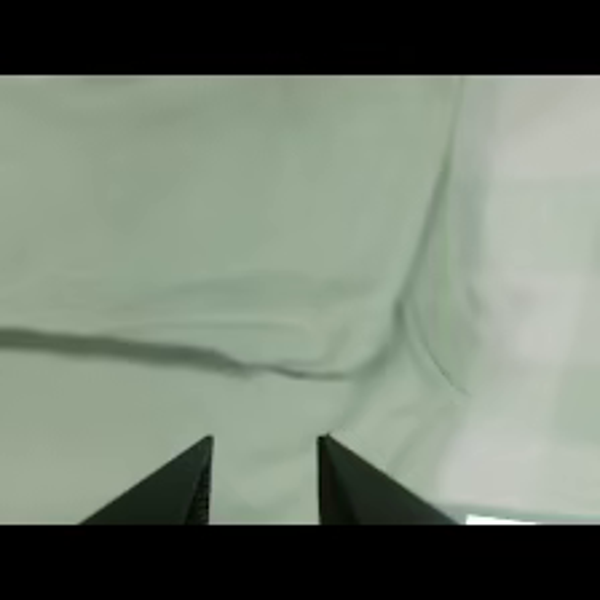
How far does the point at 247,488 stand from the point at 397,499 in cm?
18.6

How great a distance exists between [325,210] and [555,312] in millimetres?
102

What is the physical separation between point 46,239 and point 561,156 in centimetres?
21.9

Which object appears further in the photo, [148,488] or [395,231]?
[395,231]

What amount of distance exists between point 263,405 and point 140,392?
0.063 meters

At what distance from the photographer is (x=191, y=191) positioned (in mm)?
261

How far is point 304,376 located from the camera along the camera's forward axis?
0.932 ft

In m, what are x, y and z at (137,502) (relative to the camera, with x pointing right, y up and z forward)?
(-0.028, -0.039, 0.141)

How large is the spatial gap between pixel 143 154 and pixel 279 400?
0.127 m

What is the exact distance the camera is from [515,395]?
26.6 cm

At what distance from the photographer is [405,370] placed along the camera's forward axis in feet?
0.893

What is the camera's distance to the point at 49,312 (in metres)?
0.300

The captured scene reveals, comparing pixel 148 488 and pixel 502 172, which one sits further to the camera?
pixel 502 172

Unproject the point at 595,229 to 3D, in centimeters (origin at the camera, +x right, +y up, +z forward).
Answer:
(12.6, 3.9, 23.3)

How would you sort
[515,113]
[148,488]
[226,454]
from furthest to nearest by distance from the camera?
[226,454]
[515,113]
[148,488]

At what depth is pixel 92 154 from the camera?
0.265m

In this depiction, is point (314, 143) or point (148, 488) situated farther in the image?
point (314, 143)

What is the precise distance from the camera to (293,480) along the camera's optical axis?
1.022 ft

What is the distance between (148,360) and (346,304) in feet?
0.332

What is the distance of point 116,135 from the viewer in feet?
0.852

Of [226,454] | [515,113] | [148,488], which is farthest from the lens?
[226,454]

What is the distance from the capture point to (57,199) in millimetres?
276

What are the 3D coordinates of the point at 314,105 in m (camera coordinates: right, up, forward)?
(0.021, 0.088, 0.238)
